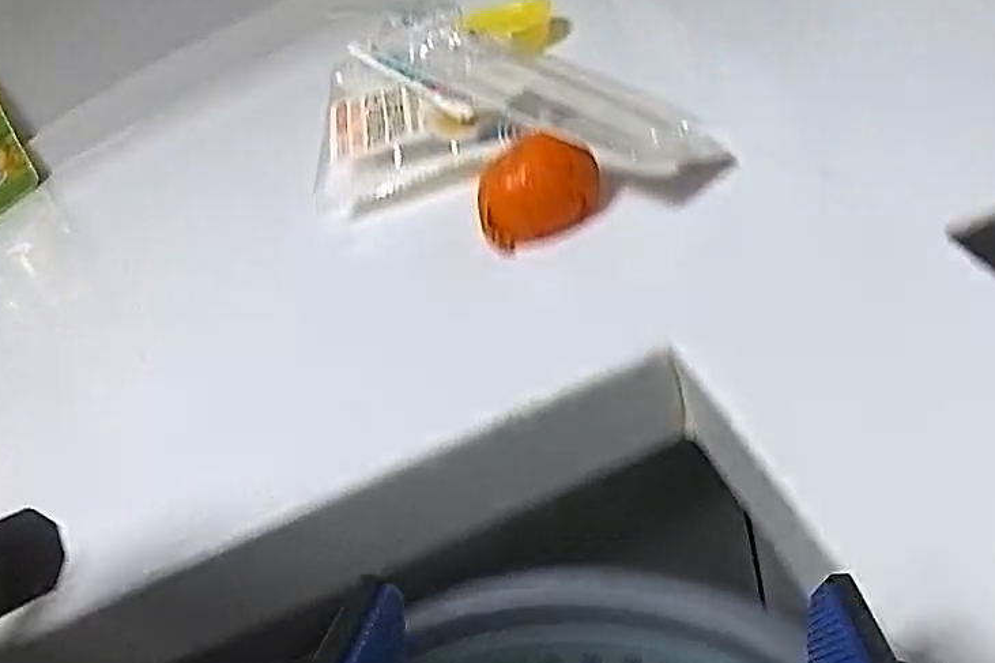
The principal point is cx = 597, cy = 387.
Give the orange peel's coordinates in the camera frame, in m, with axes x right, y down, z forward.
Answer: (-0.022, -0.074, 0.285)
